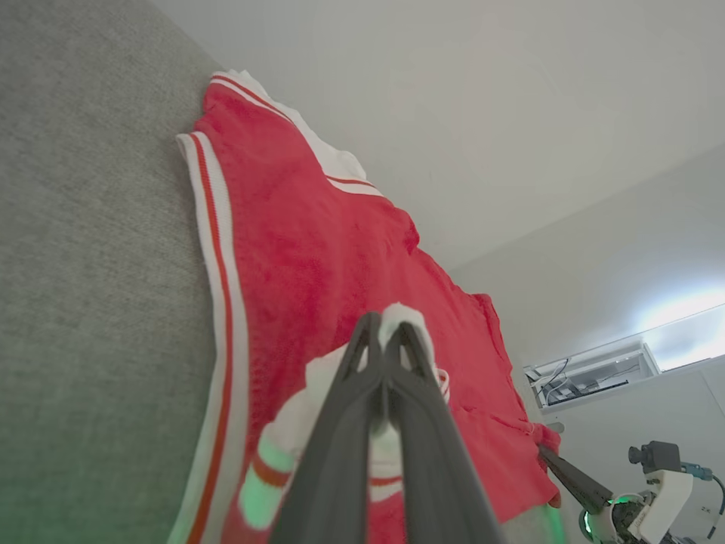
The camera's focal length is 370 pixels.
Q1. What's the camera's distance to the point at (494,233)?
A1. Roughly 0.705 m

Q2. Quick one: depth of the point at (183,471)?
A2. Roughly 0.110 m

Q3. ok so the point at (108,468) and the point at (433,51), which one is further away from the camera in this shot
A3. The point at (433,51)

